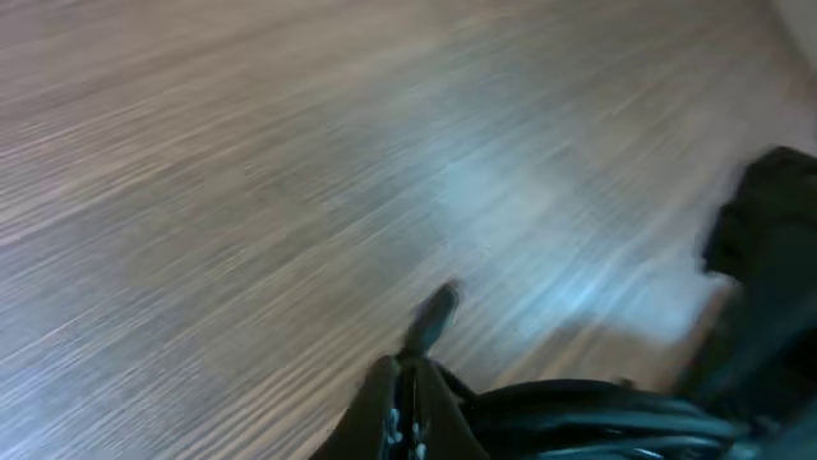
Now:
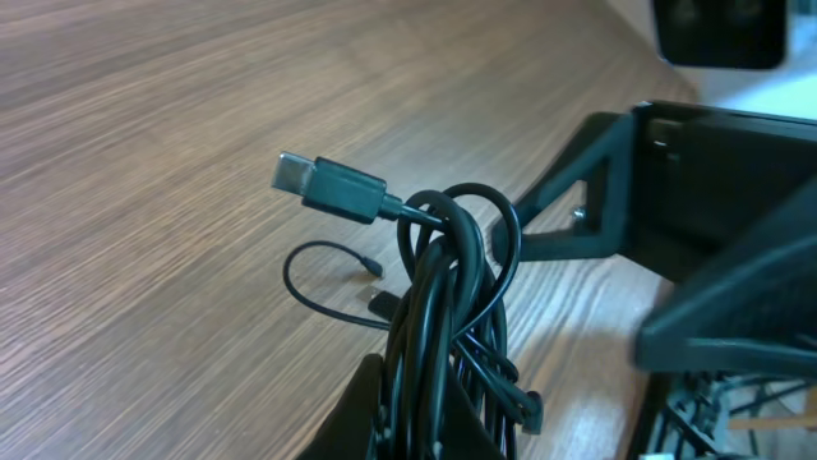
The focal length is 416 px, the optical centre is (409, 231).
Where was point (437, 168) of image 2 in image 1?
[484, 108]
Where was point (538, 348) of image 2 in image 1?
[558, 340]
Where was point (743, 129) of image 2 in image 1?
moved
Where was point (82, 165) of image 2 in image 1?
[43, 19]
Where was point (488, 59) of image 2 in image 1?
out of view
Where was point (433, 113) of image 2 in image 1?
[494, 39]
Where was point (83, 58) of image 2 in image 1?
out of view
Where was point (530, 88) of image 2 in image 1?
[618, 32]
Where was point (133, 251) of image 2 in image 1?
[94, 141]
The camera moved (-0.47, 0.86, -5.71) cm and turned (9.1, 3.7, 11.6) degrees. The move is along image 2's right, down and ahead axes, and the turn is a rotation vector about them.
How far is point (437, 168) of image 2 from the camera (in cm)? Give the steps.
In image 1: (484, 108)
Lens distortion: small
Without the rotation = (484, 108) rotated by (-9.1, -3.7, -11.6) degrees = (436, 168)
Shift in x = 436 - 437 = -1 px, too small to triangulate
Estimated depth ≈ 39.9 cm
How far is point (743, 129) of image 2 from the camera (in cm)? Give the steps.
In image 1: it moved, so can't triangulate
Estimated depth ≈ 13.6 cm
